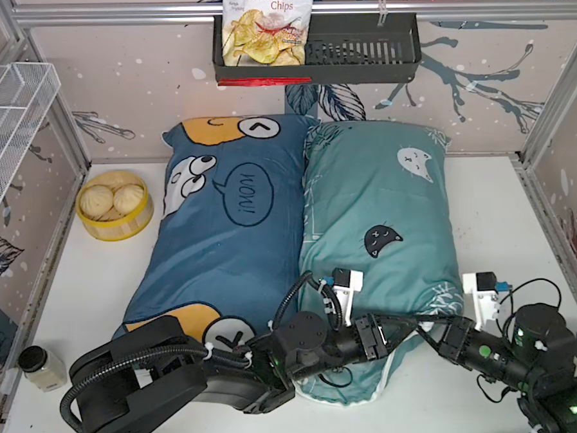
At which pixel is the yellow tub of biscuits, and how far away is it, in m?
(112, 206), 1.086 m
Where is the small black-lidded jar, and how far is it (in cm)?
(34, 357), 79.8 cm
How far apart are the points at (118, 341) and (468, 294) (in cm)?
50.6
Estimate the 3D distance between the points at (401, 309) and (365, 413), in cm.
20.3
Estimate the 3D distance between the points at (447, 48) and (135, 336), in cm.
89.8
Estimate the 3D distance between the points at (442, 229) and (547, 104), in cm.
49.5
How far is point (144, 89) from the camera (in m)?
1.125
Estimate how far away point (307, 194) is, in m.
1.025
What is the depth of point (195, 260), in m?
0.874
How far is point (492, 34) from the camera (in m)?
1.023
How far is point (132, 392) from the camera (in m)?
0.472
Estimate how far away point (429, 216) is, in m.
0.918
